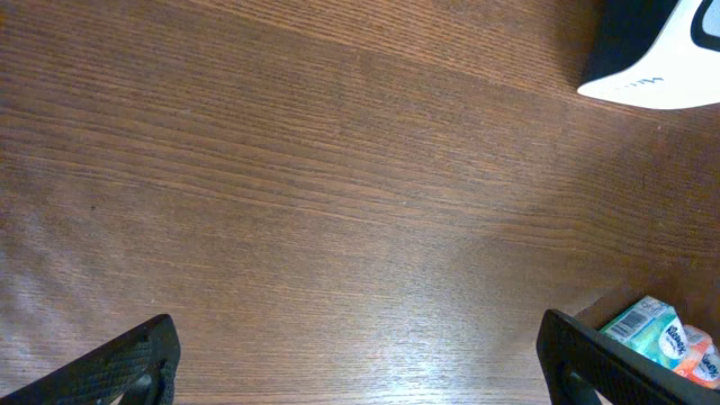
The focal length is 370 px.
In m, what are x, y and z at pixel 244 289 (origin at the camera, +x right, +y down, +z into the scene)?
(-0.076, 0.057, 0.239)

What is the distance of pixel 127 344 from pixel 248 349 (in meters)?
0.189

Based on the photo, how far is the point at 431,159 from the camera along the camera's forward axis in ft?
0.801

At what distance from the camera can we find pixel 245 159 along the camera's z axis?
22.1 cm

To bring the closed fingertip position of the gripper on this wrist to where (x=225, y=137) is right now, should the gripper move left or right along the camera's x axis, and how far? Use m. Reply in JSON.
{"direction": "left", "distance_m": 0.079}

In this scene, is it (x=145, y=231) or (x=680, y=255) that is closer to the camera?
(x=145, y=231)

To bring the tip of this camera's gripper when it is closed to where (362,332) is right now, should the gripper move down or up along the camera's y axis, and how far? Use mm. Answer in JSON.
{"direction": "down", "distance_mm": 60}

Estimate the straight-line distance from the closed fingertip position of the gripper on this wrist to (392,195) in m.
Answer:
0.156

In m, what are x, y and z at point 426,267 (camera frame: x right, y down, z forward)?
(0.047, 0.046, 0.262)

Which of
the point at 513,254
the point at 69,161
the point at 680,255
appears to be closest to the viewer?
the point at 69,161

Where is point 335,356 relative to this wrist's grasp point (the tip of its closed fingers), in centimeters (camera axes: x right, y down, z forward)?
(-1.7, 7.7, 16.9)

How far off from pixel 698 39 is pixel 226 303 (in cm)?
30.7

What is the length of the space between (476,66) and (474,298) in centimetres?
16.6

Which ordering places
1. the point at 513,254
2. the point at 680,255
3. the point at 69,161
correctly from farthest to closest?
the point at 680,255 → the point at 513,254 → the point at 69,161

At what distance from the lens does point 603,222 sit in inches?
11.20

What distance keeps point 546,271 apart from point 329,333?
6.84 inches

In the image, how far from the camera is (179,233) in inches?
8.77

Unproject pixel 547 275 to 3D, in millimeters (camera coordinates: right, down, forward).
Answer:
(146, 56, 285)

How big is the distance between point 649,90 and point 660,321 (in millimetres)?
183

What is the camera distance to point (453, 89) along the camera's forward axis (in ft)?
0.776

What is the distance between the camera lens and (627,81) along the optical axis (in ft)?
0.710

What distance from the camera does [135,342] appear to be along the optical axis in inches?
3.07

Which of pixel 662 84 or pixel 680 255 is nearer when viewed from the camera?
pixel 662 84

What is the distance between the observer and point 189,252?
0.743 feet

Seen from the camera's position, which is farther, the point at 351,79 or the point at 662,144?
the point at 662,144

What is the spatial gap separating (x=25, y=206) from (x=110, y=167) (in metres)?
0.051

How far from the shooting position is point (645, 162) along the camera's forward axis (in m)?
0.280
